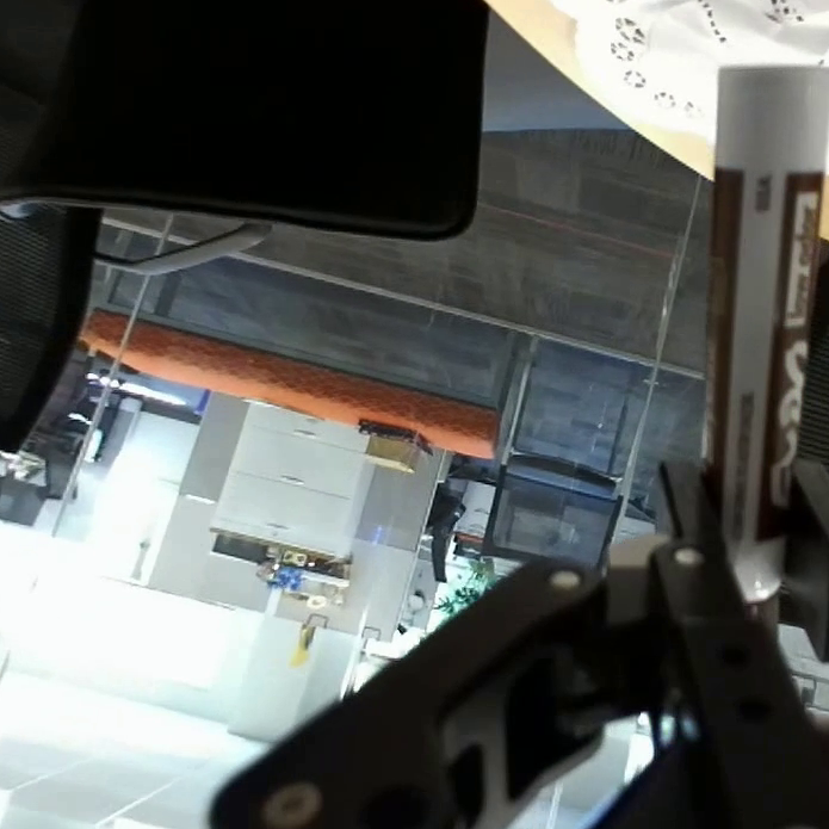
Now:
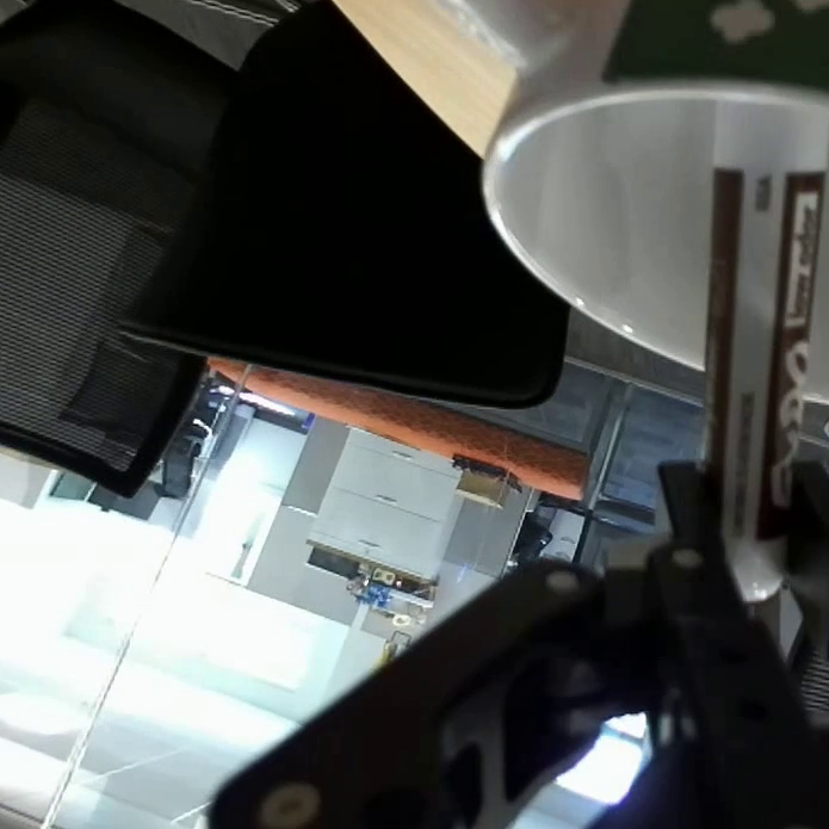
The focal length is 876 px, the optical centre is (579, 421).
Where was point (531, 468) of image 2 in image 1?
[440, 427]
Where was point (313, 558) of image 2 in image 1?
[217, 546]
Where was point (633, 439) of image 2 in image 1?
[541, 397]
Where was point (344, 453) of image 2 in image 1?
[242, 436]
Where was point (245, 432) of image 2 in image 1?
[132, 427]
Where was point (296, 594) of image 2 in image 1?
[202, 587]
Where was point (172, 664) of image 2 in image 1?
[73, 672]
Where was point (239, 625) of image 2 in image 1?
[143, 624]
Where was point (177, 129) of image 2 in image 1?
[31, 48]
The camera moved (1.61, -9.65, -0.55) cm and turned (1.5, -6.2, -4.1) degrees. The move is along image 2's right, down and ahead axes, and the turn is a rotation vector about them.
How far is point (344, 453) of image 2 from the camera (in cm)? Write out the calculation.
Same point in image 1: (242, 436)
Lens distortion: small
Corrected for the turn = (242, 436) rotated by (-1.5, 6.2, 4.1) degrees = (346, 438)
Parallax in y = 438 - 453 = -15 px
Pixels from centre = 438 - 421 = 17 px
Depth = (focal length * move down - pixels from centre * move ahead) / parallax = (876 * (-9.65) - 17 * (-0.55)) / (-15) = (-8453.4 - (-9.35)) / (-15) = -8444.05 / (-15) = 562.9 cm
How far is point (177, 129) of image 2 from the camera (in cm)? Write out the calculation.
Same point in image 1: (31, 48)
Lens distortion: small
Corrected for the turn = (31, 48) rotated by (-1.5, 6.2, 4.1) degrees = (185, 63)
Parallax in y = 63 - 129 = -66 px
Pixels from centre = 63 - 421 = -358 px
Depth = (focal length * move down - pixels from centre * move ahead) / parallax = (876 * (-9.65) - (-358) * (-0.55)) / (-66) = (-8453.4 - 196.9) / (-66) = -8650.3 / (-66) = 131.1 cm
